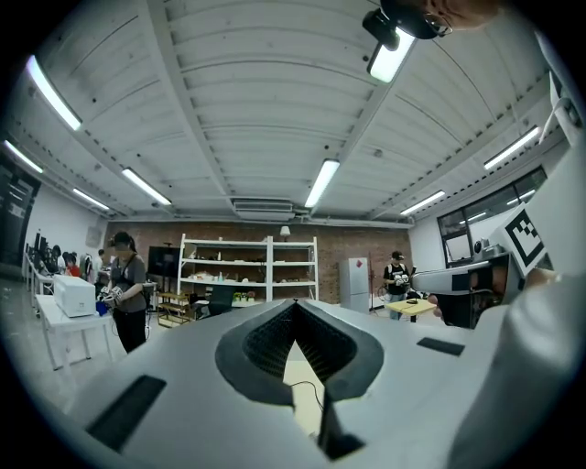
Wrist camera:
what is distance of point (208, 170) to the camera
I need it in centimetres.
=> 175.9 centimetres
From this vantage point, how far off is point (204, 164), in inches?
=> 63.9 inches
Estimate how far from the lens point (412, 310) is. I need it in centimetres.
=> 118.6 centimetres
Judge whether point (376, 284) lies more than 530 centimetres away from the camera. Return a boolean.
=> false
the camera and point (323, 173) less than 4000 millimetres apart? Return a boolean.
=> true
